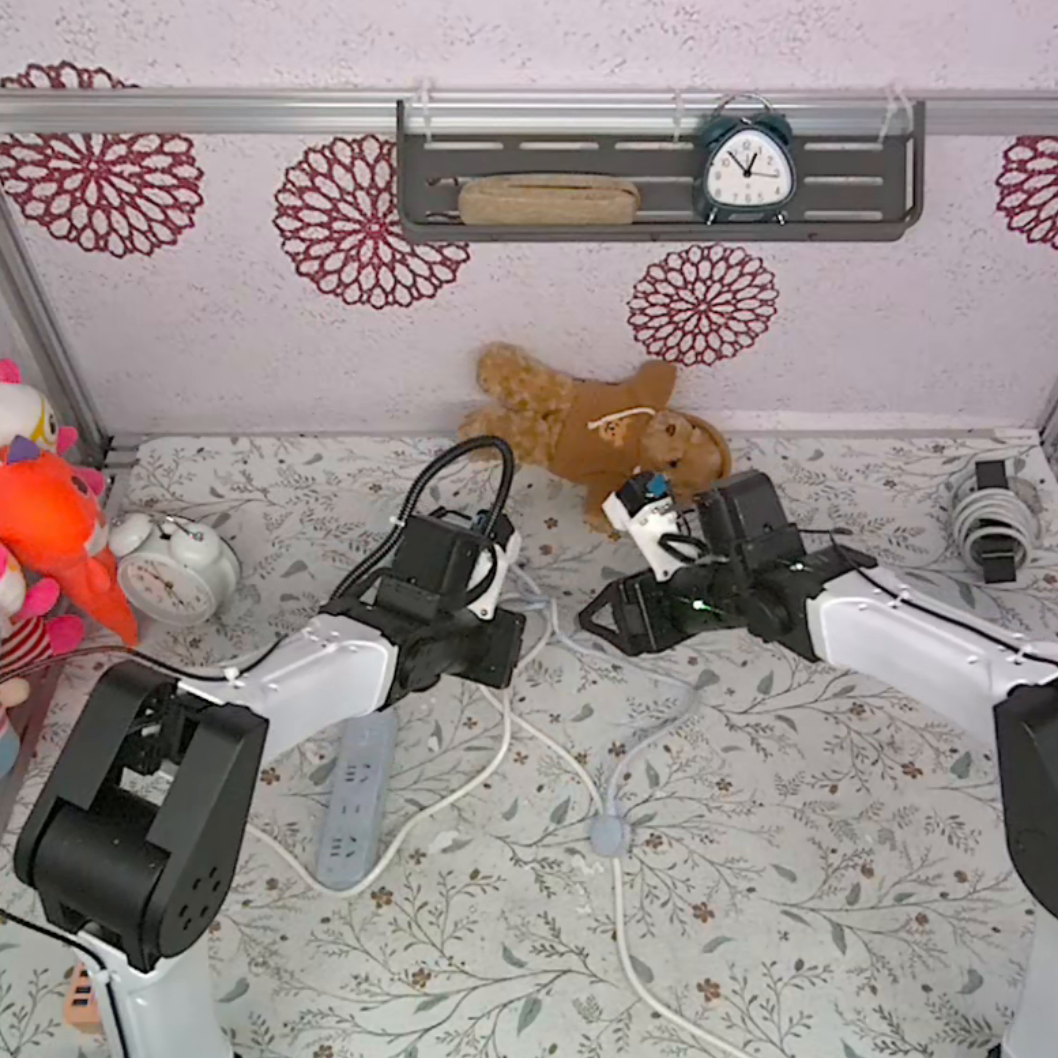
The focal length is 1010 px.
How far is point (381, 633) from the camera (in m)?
0.695
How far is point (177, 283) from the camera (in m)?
1.112
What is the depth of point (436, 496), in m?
1.188
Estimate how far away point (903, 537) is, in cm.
114.8
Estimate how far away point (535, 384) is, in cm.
116.6
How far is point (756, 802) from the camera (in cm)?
94.2
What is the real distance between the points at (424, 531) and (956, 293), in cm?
71.9
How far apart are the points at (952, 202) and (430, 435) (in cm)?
63.5
